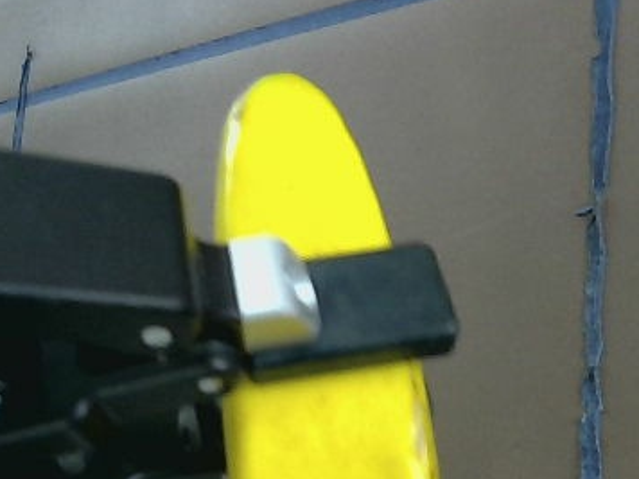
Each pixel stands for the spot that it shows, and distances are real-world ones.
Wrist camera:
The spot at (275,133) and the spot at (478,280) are 22.3 centimetres apart.
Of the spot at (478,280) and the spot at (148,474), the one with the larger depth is the spot at (478,280).
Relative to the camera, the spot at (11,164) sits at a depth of 10.8 centimetres.
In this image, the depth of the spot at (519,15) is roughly 36.1 centimetres.
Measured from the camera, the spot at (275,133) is 14.0 centimetres away.
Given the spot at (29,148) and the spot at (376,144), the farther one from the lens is the spot at (29,148).
